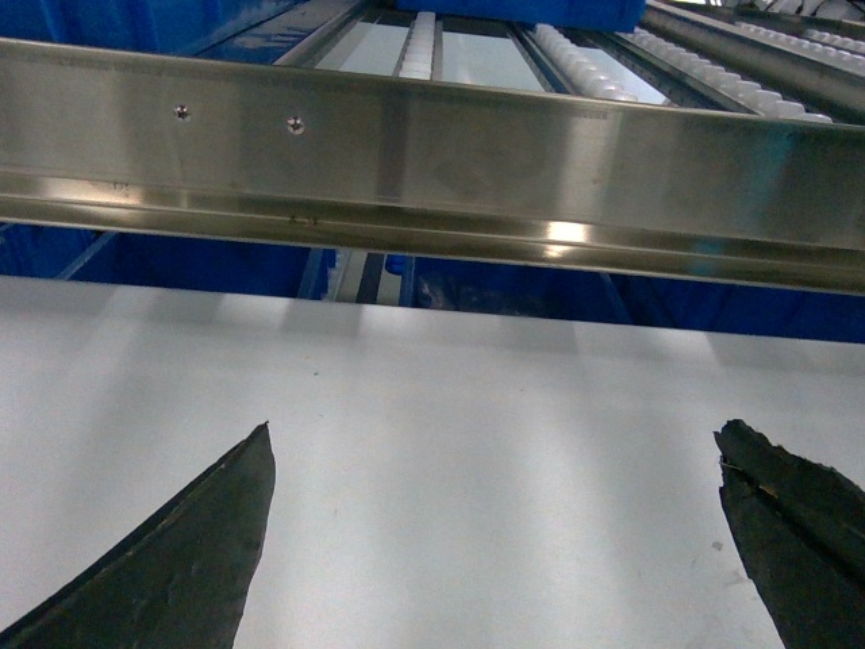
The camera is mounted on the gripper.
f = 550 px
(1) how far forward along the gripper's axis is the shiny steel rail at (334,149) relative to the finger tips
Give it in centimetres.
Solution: 21.8 centimetres.
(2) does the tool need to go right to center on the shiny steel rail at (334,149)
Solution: No.
